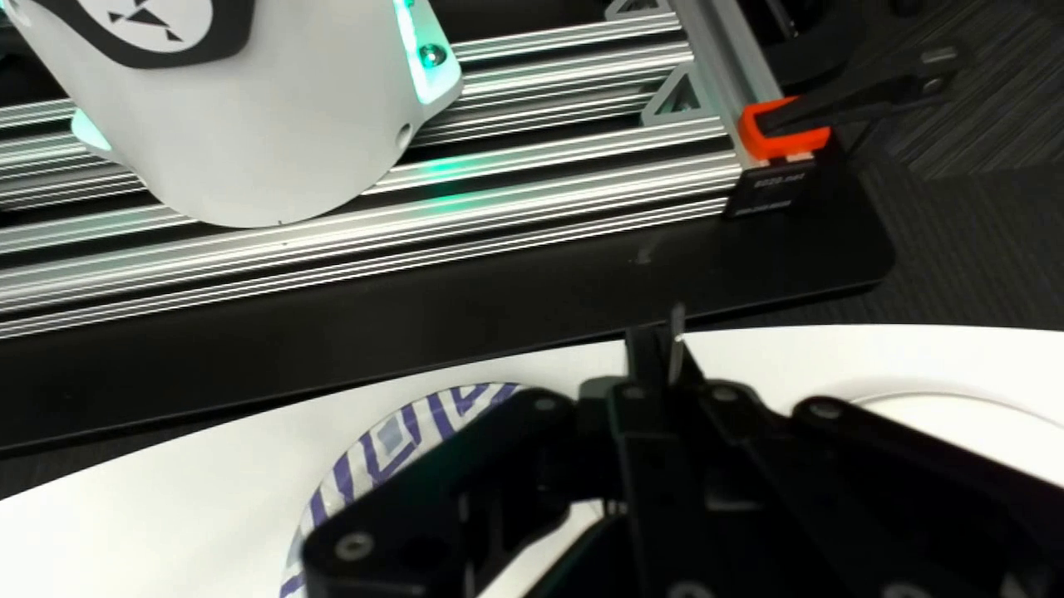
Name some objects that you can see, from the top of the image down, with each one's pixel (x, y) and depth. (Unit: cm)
- black orange clamp: [788, 133], 29.0 cm
- white plate: [1000, 431], 25.9 cm
- purple patterned plate: [397, 440], 24.2 cm

